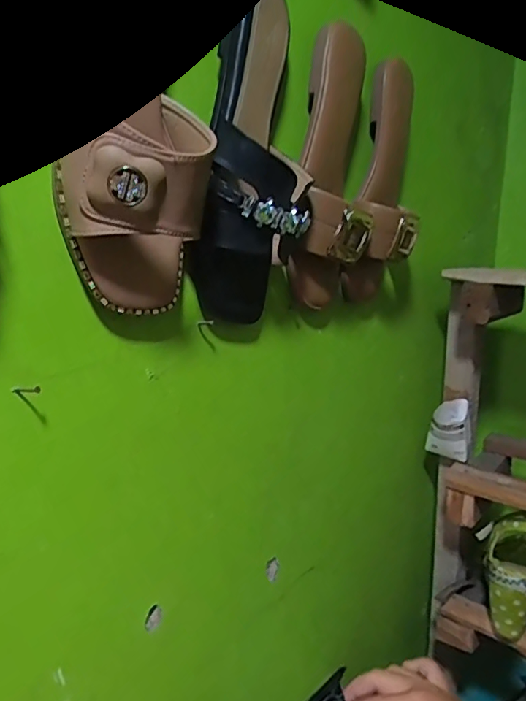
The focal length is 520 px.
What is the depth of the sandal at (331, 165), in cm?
47.1
